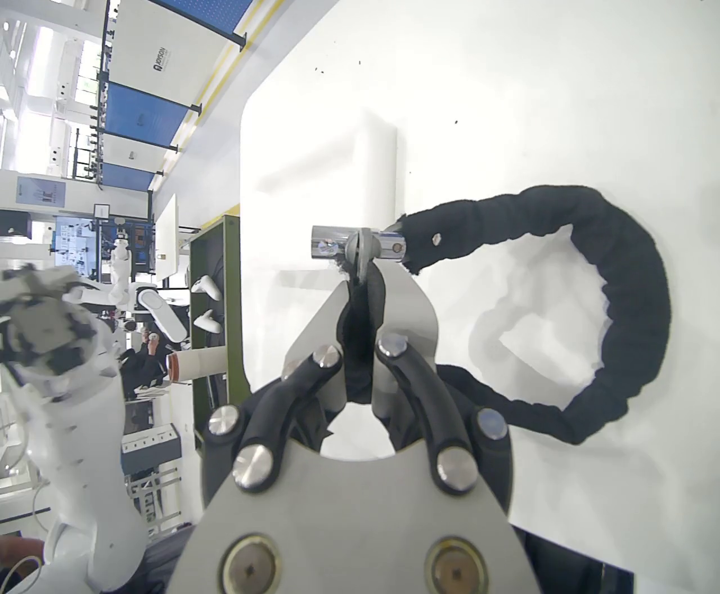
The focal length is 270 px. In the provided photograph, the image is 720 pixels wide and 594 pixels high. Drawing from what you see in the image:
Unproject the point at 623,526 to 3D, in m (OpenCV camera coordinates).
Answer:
(0.179, 0.162, 0.160)

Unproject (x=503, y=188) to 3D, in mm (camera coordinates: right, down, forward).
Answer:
(116, -80, 215)

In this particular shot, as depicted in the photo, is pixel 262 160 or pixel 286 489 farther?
pixel 262 160

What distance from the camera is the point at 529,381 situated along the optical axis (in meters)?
0.205

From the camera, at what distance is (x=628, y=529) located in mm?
158

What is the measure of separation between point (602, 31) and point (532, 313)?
0.204 meters

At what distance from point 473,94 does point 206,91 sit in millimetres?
4414

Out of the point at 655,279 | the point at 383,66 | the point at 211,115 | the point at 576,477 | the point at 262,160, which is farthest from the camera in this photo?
the point at 211,115

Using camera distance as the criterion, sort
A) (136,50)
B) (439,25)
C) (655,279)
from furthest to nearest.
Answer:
(136,50)
(439,25)
(655,279)

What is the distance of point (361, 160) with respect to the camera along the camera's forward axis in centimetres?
26.3

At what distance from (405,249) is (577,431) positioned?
0.167 m

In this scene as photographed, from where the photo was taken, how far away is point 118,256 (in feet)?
5.904

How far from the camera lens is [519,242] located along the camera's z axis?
20.8 cm

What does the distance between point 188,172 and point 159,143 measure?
844mm

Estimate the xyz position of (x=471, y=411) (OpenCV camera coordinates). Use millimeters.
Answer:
(31, 35, 74)

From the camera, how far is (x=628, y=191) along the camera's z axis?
16.2cm

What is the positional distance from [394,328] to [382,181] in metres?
0.218

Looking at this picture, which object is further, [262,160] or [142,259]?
[142,259]

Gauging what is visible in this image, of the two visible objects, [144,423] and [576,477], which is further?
[144,423]

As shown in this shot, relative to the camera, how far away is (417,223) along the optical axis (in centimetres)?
14.5

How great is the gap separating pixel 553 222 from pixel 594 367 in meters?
0.104

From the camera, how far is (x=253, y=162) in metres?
0.520

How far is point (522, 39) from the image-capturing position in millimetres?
200
